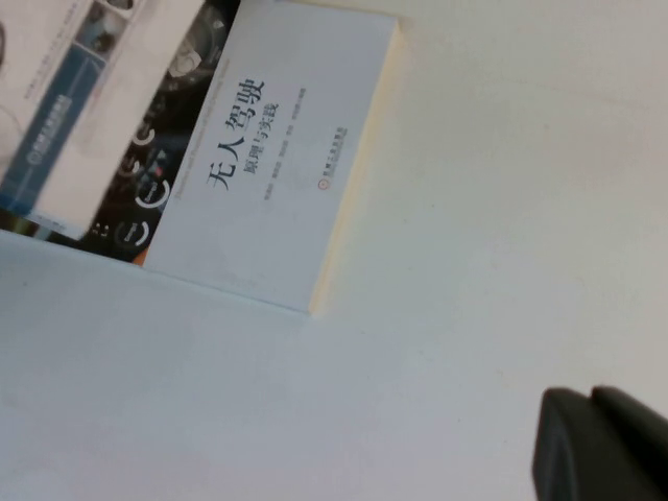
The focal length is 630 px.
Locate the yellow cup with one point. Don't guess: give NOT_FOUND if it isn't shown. NOT_FOUND
